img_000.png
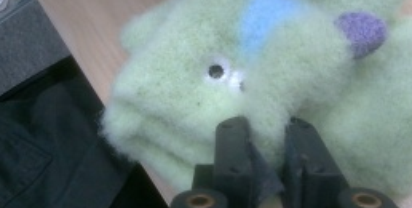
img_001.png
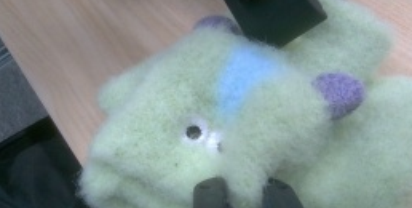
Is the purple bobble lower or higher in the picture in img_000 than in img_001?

higher

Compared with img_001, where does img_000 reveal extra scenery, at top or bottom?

bottom

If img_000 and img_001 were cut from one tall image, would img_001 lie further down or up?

up

